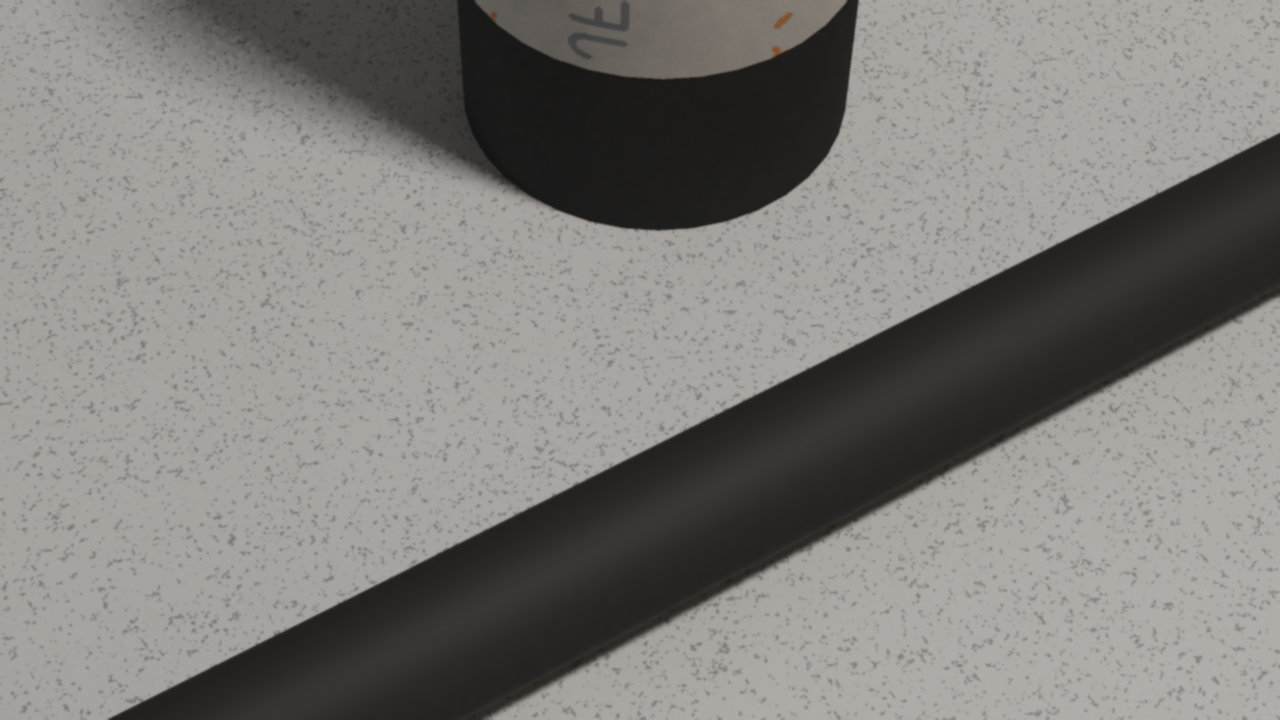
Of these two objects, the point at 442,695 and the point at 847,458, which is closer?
the point at 442,695

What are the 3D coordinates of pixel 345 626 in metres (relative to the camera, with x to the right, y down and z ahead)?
(-0.044, 0.040, 0.339)

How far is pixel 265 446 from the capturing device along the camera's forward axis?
391 mm

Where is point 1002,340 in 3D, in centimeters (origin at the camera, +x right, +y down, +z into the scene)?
(6.1, -0.3, 37.6)

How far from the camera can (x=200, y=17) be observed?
0.46 meters

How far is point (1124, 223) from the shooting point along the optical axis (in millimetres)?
393

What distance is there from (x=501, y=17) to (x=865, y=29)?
93mm

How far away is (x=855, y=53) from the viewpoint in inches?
17.82

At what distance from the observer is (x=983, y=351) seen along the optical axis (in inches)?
14.74

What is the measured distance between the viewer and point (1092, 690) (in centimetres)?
36.3

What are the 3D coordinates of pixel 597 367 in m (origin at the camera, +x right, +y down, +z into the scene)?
(-0.008, 0.001, 0.402)

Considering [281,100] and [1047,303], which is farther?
[281,100]

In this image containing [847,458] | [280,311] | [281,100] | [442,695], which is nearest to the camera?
[442,695]

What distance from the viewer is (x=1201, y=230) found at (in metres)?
0.39

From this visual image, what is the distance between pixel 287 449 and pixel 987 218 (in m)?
0.14

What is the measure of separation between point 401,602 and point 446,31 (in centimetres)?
15.3

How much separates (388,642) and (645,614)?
0.140 feet

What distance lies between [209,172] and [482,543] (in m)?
0.12

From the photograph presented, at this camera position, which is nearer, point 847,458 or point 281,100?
point 847,458

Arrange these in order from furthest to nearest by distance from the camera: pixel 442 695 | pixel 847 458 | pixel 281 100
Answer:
pixel 281 100
pixel 847 458
pixel 442 695

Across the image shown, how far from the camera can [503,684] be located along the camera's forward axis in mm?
346

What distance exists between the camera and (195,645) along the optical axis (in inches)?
14.40

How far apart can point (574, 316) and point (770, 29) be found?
2.50 inches
